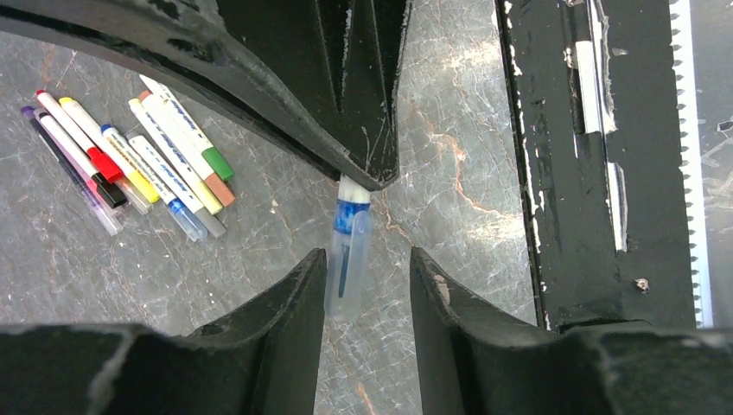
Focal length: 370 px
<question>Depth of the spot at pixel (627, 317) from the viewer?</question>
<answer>approx. 30.5 centimeters</answer>
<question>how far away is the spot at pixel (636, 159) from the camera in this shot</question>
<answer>approx. 28.8 centimeters</answer>
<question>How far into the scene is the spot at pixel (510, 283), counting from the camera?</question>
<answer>approx. 31.7 centimeters</answer>
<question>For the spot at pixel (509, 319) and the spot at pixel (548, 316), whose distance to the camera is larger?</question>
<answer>the spot at pixel (548, 316)</answer>
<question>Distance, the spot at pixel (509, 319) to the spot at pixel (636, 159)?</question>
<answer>approx. 27.6 centimeters</answer>
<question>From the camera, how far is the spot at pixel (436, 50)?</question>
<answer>approx. 29.8 centimeters</answer>
